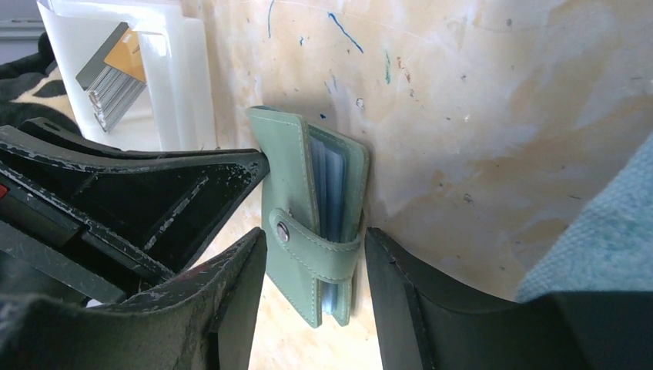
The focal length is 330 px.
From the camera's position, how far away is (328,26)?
0.451 feet

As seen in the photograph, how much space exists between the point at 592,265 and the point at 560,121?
37 mm

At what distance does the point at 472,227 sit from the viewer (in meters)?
0.113

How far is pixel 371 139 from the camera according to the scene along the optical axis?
13.7 centimetres

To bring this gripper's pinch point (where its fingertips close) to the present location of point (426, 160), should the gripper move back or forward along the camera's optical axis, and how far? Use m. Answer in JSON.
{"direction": "back", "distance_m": 0.030}

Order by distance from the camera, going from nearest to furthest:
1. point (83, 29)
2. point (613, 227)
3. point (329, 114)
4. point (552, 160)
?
point (613, 227) → point (552, 160) → point (329, 114) → point (83, 29)

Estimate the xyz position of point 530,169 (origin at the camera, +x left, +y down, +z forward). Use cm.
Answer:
(-5.7, -0.5, 9.3)

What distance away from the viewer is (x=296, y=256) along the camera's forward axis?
0.533ft

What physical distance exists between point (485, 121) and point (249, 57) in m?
0.143

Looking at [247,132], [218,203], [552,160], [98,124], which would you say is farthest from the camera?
[98,124]

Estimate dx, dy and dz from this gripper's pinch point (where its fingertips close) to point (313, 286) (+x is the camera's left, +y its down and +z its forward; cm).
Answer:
(0.3, 2.8, 1.3)

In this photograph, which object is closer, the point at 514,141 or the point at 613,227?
the point at 613,227

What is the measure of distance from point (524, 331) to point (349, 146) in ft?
0.356

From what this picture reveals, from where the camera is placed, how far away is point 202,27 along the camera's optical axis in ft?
0.741

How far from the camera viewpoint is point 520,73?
0.088 meters

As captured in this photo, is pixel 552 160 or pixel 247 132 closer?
pixel 552 160

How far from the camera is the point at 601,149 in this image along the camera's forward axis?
0.079m

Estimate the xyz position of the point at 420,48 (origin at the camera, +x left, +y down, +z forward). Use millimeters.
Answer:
(-31, -45, 108)

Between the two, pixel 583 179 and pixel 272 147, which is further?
pixel 272 147

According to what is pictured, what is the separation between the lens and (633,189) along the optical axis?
6.7cm

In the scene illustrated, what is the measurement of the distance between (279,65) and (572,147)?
5.28 inches

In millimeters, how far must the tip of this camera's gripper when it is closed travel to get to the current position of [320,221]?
11

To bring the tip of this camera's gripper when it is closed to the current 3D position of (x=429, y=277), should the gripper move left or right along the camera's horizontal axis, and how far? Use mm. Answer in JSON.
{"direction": "right", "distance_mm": 31}

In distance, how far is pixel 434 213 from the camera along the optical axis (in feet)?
0.403

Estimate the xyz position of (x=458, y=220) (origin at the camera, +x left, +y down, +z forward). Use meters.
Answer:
(-0.046, 0.011, 0.116)

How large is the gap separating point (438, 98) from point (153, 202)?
14.3 cm

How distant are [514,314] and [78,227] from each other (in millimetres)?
170
